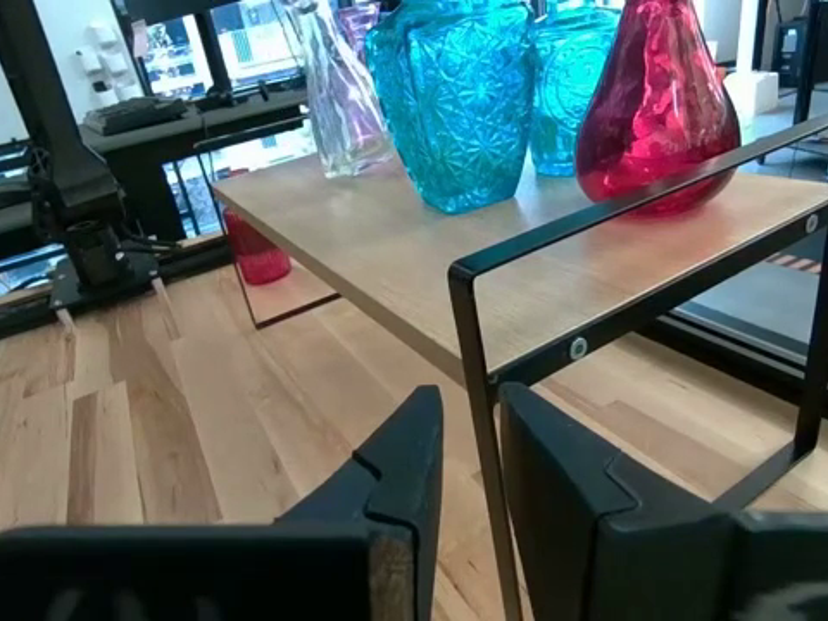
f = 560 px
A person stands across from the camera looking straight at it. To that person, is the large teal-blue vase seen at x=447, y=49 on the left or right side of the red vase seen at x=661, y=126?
right
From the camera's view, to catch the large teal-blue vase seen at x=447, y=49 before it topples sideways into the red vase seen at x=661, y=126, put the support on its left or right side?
right
